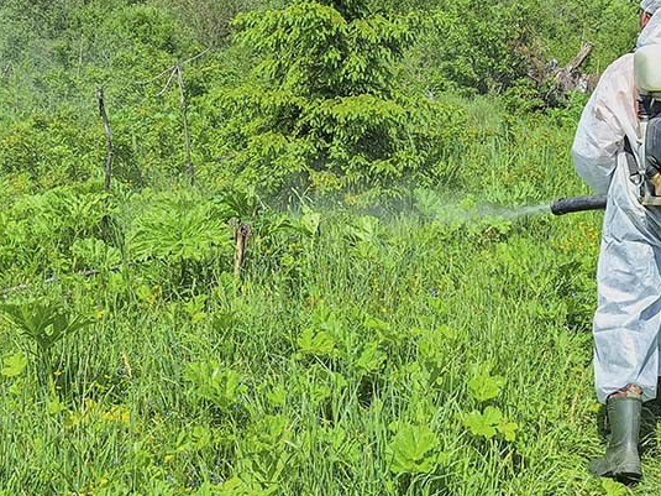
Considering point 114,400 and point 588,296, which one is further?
point 588,296

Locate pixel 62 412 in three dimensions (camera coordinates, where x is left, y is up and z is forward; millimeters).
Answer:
(1125, -688, 3217)

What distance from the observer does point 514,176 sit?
27.8 ft

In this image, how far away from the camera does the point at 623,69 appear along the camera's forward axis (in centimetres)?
363

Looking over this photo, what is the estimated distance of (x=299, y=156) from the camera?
7.00 meters

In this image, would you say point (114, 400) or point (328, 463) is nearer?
point (328, 463)

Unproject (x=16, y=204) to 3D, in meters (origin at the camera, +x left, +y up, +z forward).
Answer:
(2.47, 0.34, 5.94)

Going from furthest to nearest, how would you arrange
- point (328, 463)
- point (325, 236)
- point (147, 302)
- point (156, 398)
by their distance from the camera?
point (325, 236) → point (147, 302) → point (156, 398) → point (328, 463)

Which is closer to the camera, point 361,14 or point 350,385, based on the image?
point 350,385

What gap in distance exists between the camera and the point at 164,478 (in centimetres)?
285

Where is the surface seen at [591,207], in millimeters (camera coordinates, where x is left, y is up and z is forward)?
(-1233, 198, 3775)

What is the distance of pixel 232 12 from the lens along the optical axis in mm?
25824

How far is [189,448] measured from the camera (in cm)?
299

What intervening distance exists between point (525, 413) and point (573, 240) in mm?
2881

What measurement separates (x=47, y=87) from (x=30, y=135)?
27.6 ft

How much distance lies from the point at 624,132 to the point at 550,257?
204cm

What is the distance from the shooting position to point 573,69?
16.9 meters

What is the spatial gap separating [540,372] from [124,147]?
5732 mm

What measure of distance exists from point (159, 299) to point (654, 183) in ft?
8.81

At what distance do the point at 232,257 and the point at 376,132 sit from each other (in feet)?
9.21

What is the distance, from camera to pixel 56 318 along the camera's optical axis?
3.47m

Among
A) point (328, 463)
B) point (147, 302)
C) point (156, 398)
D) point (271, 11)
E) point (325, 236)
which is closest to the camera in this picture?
point (328, 463)

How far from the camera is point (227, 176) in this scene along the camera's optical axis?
726cm
